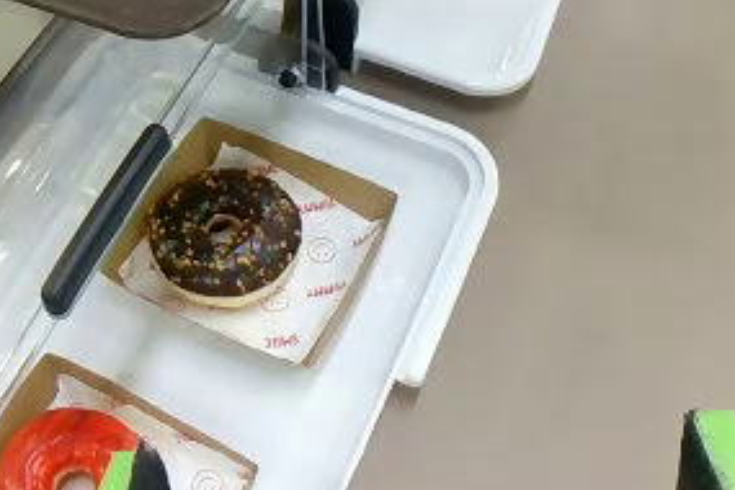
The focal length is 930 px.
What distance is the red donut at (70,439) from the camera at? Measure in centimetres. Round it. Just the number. 49
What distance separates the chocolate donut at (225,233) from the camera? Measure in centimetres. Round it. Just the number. 56
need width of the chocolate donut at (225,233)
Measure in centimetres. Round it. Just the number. 9
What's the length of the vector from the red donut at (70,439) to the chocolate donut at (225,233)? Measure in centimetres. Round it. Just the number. 16
